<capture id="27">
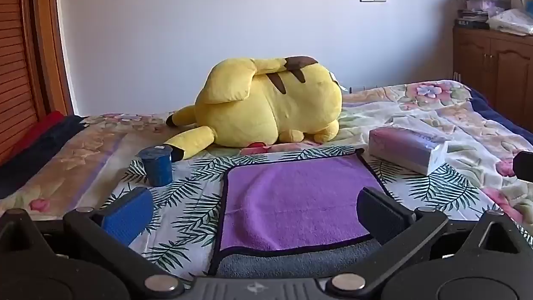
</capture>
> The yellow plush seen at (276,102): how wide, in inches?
8.2 in
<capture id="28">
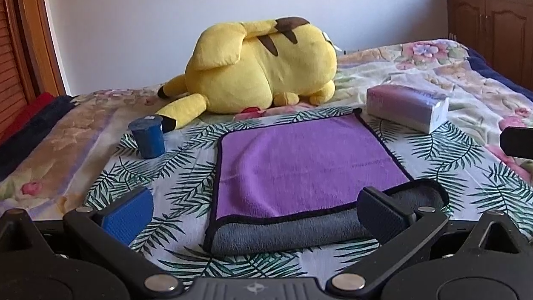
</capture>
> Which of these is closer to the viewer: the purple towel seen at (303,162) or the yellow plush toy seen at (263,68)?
The purple towel
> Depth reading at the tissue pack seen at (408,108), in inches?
21.1 in
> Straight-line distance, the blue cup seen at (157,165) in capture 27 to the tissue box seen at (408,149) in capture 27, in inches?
18.6 in
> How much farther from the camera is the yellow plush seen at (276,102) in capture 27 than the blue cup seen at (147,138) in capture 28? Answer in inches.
9.4 in
